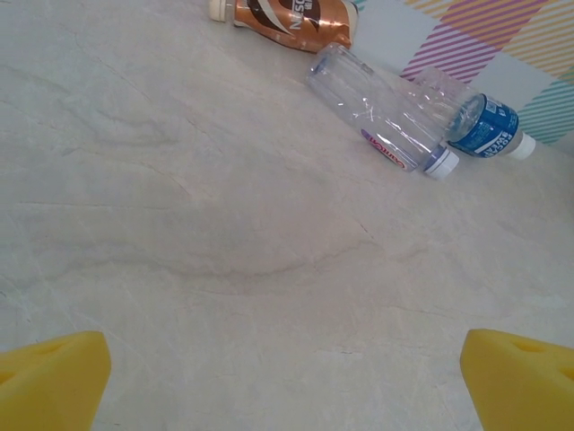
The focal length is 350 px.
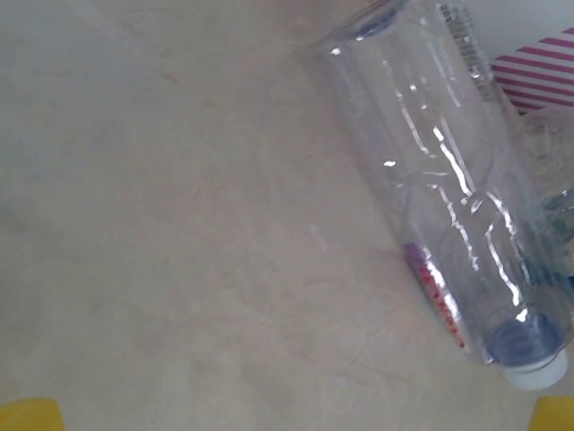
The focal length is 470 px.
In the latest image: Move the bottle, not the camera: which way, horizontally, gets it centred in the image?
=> left
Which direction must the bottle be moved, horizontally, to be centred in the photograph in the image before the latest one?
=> left
